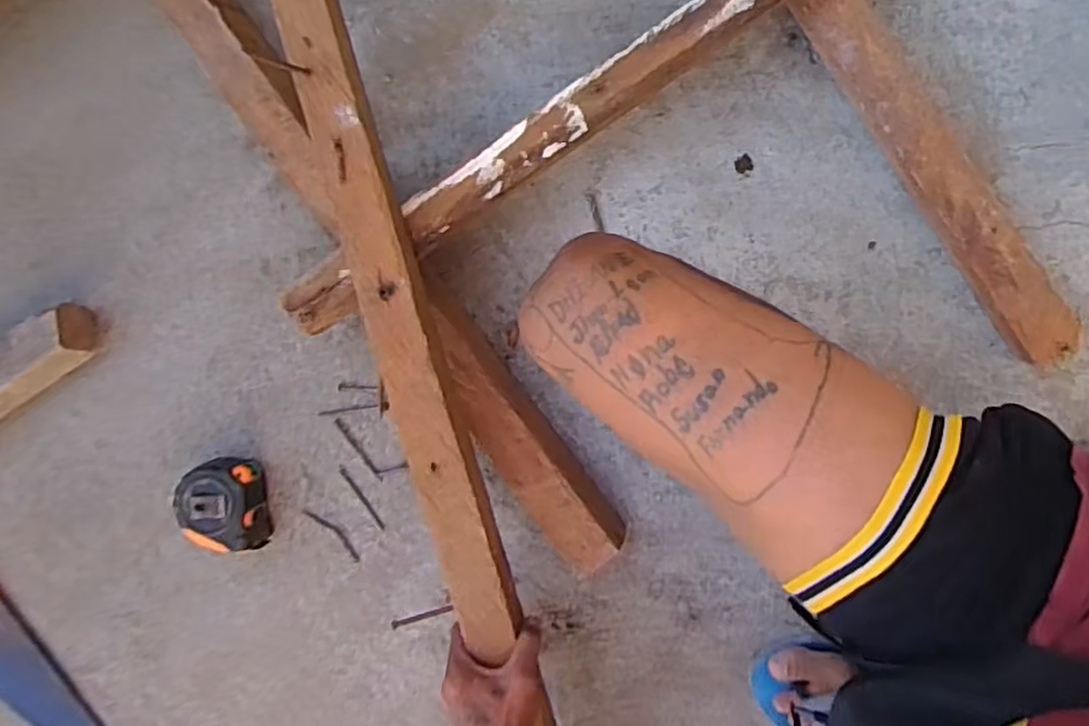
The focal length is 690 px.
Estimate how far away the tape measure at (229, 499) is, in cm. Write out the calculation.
Endpoints: (172, 505), (269, 505)
Actual span ~ 9.8 cm
Span in pixels = 269 - 172 = 97 px
Depth = focal length * actual span / span in pixels = 690 * 9.8 / 97 = 69.7 cm
